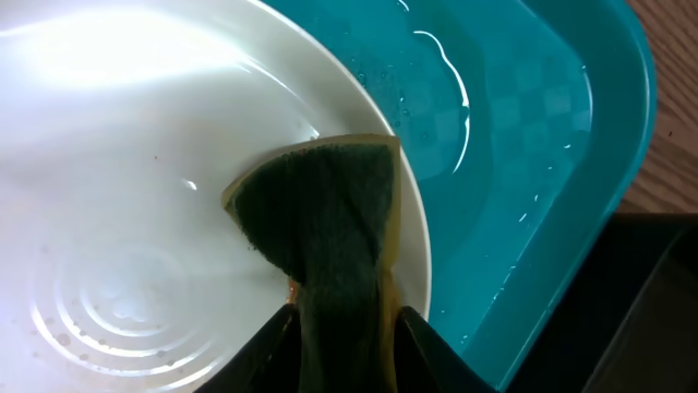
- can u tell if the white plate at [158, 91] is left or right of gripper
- Left.
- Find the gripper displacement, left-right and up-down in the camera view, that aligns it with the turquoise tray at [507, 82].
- 6.4cm right / 5.4cm up.
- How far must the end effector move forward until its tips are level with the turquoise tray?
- 7.4cm.
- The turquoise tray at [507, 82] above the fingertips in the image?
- Yes.
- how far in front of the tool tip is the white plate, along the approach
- 4.2cm.
